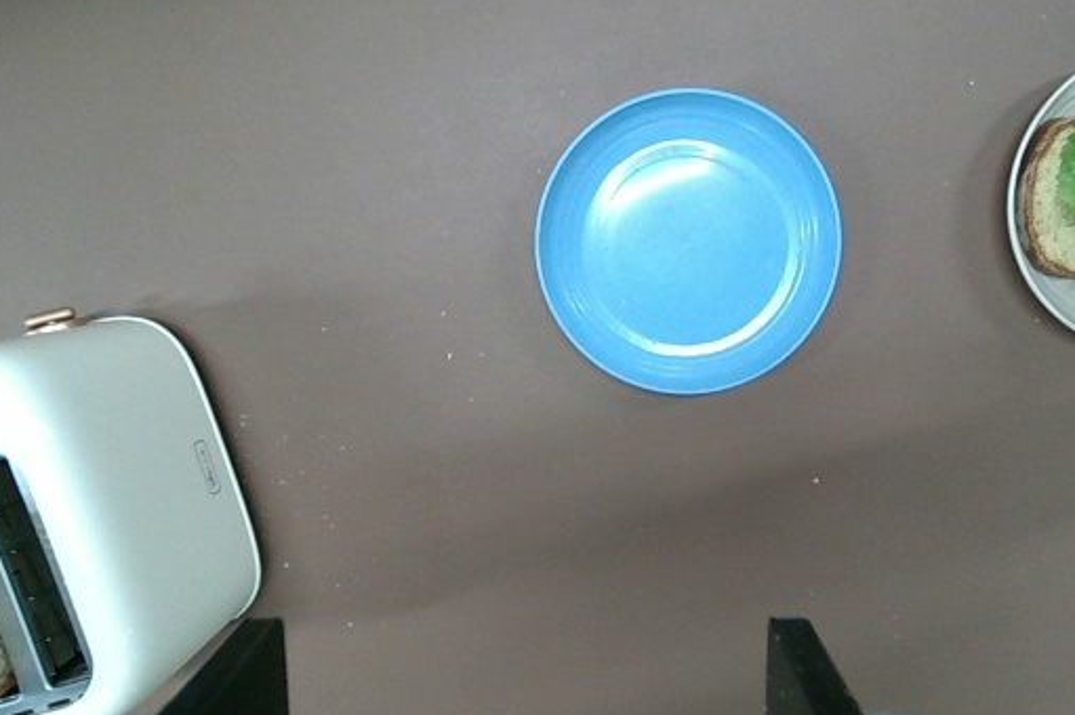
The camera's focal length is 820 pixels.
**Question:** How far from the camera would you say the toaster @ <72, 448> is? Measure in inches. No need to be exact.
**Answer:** 17 in

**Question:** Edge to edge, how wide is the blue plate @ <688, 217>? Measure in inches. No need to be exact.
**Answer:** 8 in

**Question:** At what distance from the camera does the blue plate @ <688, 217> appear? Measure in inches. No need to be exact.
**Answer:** 22 in

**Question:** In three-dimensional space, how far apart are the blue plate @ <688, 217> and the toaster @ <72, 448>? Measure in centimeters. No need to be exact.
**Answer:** 39 cm

